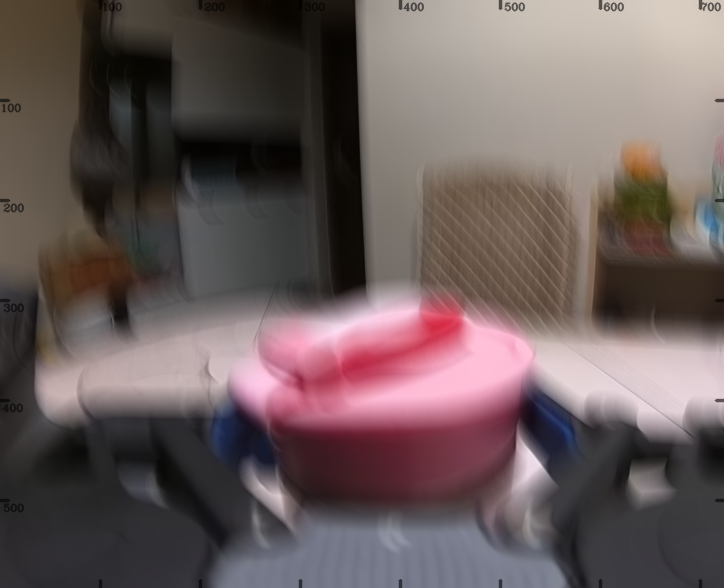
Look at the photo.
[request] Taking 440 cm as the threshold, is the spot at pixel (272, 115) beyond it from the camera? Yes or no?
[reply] no
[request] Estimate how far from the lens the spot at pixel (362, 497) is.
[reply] approx. 10.6 cm
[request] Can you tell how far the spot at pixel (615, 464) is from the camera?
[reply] approx. 7.1 cm
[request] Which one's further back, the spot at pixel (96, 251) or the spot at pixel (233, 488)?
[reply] the spot at pixel (96, 251)
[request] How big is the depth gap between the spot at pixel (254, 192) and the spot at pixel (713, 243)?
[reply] approx. 196.3 cm
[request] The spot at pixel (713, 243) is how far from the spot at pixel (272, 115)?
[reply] approx. 265.6 cm
